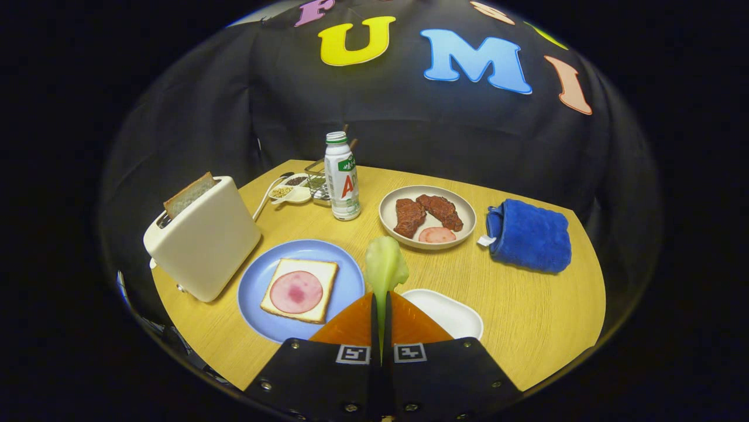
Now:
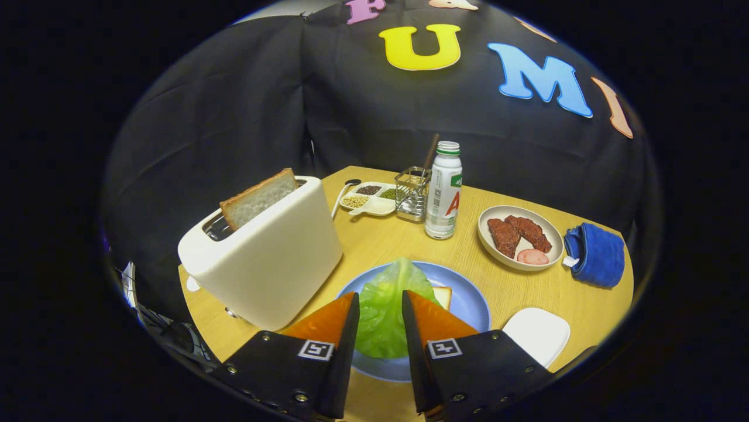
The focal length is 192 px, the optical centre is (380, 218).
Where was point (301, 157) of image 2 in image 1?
[249, 155]
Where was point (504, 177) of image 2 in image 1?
[430, 159]
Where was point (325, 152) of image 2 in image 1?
[269, 149]
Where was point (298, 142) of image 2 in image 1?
[246, 141]
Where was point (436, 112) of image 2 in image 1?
[360, 103]
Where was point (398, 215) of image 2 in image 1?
[314, 201]
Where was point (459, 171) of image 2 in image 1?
[345, 157]
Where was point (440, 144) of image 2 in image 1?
[328, 135]
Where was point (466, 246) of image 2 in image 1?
[369, 226]
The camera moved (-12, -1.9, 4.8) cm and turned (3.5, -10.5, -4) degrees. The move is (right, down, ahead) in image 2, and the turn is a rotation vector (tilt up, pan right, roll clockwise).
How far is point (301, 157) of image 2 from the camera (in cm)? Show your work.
Match in image 1: (249, 155)
Lens distortion: too large to triangulate
Estimated depth ~ 95.5 cm
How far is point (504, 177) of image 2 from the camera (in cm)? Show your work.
Match in image 1: (430, 159)
Lens distortion: too large to triangulate
Estimated depth ~ 53.0 cm
